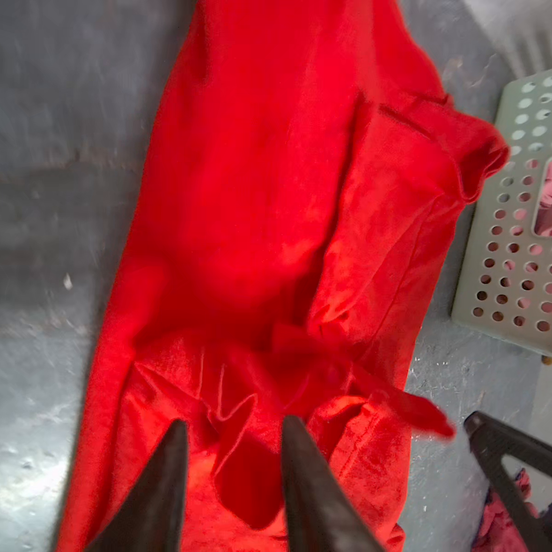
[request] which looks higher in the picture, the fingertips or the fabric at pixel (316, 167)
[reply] The fabric at pixel (316, 167).
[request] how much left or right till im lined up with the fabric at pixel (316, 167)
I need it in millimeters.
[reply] Right 45mm.
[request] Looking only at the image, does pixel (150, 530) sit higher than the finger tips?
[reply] No.
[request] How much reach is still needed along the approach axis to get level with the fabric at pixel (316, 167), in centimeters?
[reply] 10.5cm.
